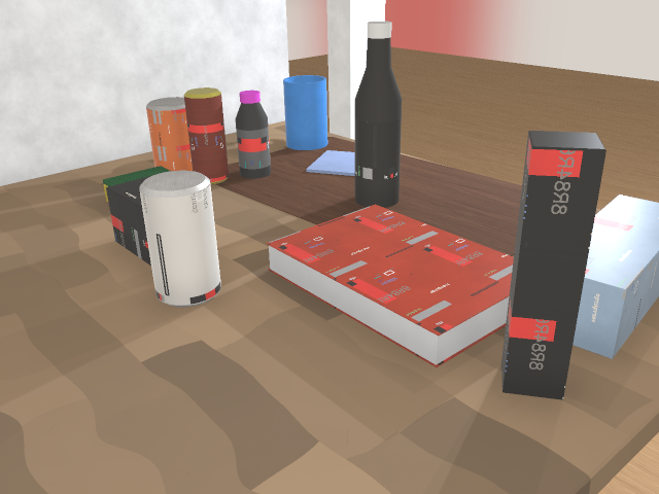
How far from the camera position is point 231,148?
1114 millimetres

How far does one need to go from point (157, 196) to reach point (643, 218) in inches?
18.48

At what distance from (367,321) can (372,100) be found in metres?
0.323

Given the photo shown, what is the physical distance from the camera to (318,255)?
64.8 cm

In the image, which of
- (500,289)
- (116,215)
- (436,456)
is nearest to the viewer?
(436,456)

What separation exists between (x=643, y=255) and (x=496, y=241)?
202 mm

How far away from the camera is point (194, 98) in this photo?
0.886 m

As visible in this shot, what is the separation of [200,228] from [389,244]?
7.84 inches

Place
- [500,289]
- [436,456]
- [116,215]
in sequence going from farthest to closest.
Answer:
[116,215], [500,289], [436,456]

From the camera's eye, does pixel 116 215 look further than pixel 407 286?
Yes

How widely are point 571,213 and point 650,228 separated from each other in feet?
0.769

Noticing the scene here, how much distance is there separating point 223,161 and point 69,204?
0.226m

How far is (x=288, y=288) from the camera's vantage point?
0.655m

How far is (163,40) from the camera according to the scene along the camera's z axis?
106.1 cm

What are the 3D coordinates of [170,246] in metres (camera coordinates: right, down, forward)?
(-0.149, 0.000, 0.592)

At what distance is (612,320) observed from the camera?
524 mm

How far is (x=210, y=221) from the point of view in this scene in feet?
1.994

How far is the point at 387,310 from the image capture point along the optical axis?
556 millimetres

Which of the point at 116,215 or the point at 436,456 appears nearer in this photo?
the point at 436,456

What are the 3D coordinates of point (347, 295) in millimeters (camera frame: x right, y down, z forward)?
(17, 46, 596)

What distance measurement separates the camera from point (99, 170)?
102.1 cm

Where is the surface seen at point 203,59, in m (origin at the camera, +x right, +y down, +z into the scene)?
(-0.223, -0.332, 1.120)
